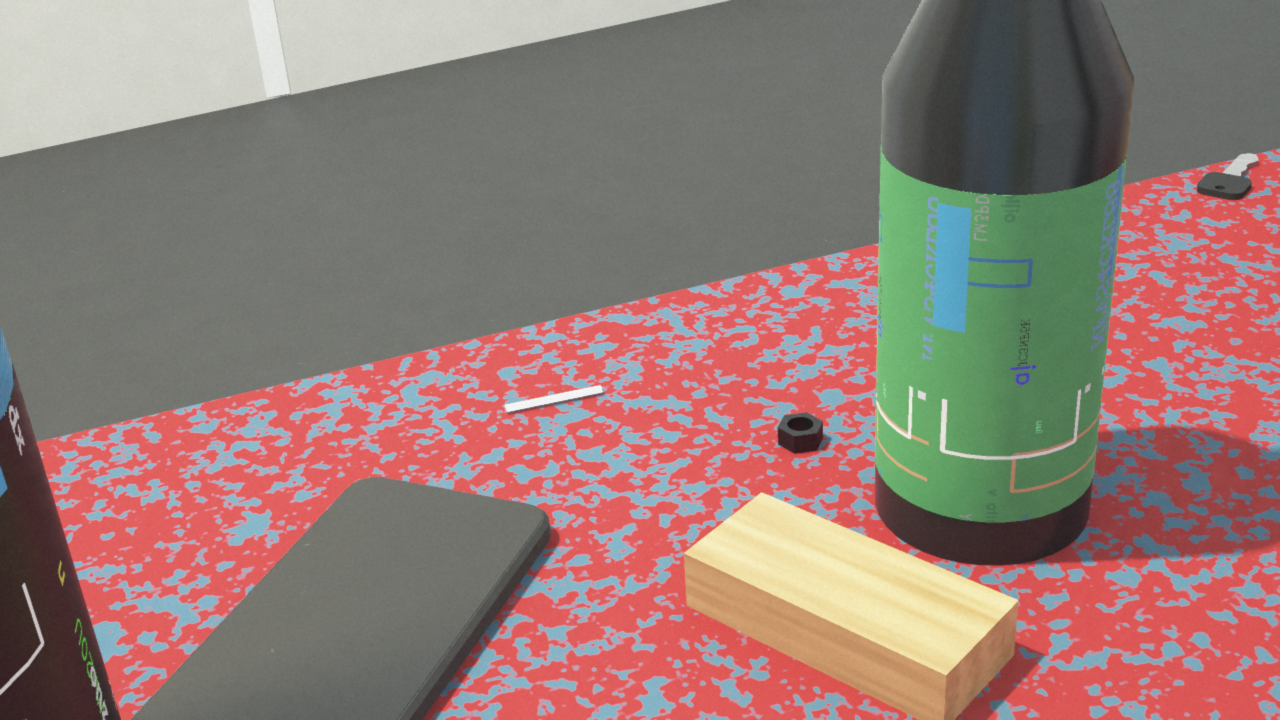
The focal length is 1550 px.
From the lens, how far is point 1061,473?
42.2cm

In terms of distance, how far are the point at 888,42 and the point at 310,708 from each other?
243.3 centimetres

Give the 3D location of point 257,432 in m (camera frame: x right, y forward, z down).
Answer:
(-0.128, 0.518, 0.024)

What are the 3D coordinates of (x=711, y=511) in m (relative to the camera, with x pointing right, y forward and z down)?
(0.021, 0.464, 0.045)

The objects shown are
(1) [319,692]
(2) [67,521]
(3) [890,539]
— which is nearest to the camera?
(1) [319,692]

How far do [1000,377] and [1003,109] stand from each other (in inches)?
2.89

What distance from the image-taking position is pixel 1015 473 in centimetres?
41.8

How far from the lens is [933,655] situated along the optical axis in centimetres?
37.6

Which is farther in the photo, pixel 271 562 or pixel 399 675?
pixel 271 562

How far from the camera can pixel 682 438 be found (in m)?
0.499

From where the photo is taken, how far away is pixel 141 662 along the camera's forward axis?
16.52 inches

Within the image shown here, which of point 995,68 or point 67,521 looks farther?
point 67,521

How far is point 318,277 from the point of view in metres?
2.019

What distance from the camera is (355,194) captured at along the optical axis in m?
2.247

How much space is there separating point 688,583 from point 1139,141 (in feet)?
6.527

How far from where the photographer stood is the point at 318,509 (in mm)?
477

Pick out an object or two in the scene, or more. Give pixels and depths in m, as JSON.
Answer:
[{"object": "block", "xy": [852, 607], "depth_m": 0.393}, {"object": "key", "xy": [1229, 180], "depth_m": 0.637}]

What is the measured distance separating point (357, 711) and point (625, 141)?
2.020 metres
